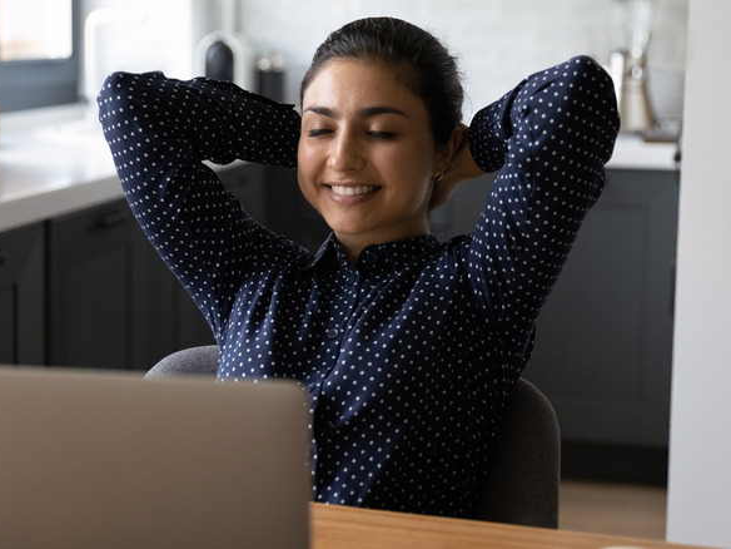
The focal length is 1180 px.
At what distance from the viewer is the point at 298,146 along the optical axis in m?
1.53

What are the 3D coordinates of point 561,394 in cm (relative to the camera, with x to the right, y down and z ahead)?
(54, 33, 328)

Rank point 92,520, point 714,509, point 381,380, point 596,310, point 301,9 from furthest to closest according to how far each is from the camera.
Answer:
point 301,9
point 596,310
point 714,509
point 381,380
point 92,520

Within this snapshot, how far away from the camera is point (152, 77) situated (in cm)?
151

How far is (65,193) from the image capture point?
243cm

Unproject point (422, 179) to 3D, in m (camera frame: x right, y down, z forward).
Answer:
(0.07, -0.11, 1.38)

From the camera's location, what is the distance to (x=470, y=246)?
1.34 m

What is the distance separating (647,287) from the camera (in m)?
3.17

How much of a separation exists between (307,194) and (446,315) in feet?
0.79

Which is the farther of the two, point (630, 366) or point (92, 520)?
point (630, 366)

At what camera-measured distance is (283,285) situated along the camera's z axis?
1.38 meters

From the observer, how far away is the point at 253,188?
3.43 meters

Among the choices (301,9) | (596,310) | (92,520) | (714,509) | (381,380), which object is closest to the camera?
(92,520)

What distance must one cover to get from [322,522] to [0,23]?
8.96 ft

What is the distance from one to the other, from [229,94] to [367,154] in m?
0.30

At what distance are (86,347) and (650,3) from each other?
6.67ft

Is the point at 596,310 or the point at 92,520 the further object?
the point at 596,310

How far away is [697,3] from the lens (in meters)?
1.92

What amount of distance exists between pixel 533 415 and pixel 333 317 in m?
0.25

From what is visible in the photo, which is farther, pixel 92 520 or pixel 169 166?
pixel 169 166

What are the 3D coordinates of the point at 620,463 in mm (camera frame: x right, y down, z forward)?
(707, 524, 3315)

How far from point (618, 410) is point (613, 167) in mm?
658

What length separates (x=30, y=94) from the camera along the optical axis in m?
3.52
